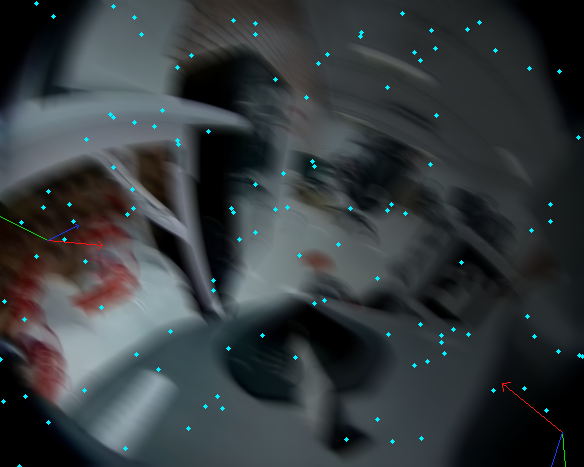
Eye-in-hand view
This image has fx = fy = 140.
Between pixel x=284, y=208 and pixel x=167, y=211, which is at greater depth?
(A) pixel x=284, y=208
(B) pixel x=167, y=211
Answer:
(A) pixel x=284, y=208
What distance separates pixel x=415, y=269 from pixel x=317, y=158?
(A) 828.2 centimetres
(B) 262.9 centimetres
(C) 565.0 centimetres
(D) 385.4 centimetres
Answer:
(B) 262.9 centimetres
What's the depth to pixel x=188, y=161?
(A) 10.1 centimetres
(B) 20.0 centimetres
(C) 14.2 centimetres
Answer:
(B) 20.0 centimetres
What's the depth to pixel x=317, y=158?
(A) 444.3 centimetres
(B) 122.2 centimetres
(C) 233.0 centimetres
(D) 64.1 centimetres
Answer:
(C) 233.0 centimetres
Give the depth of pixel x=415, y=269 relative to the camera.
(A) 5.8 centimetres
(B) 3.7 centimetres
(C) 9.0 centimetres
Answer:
(C) 9.0 centimetres
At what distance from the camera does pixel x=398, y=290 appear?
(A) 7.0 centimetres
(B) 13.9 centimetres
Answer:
(B) 13.9 centimetres
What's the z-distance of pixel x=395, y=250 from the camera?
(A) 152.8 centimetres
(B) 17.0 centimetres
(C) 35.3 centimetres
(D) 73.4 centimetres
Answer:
(A) 152.8 centimetres
